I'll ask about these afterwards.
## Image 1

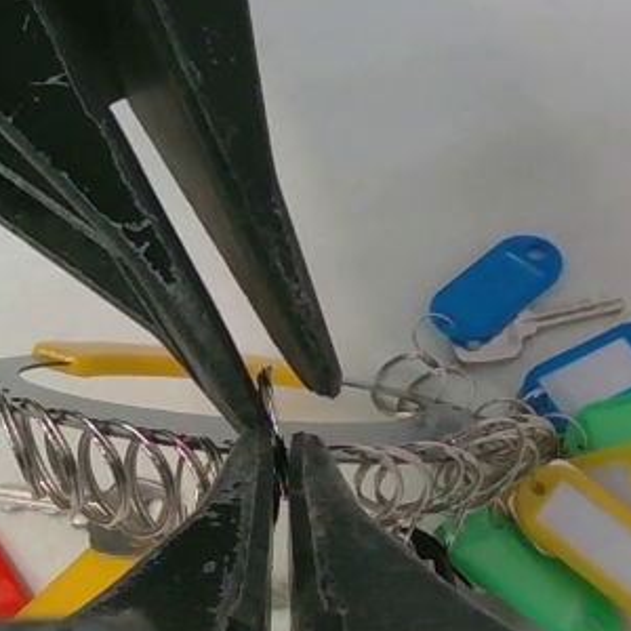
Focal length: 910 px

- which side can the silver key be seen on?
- Right
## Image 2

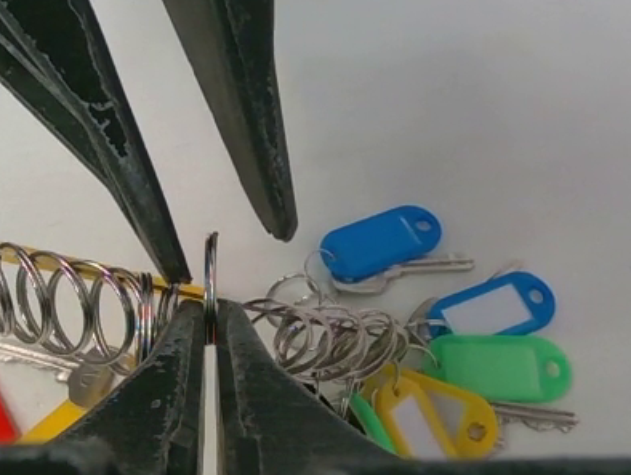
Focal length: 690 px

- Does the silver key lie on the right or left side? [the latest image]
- Right
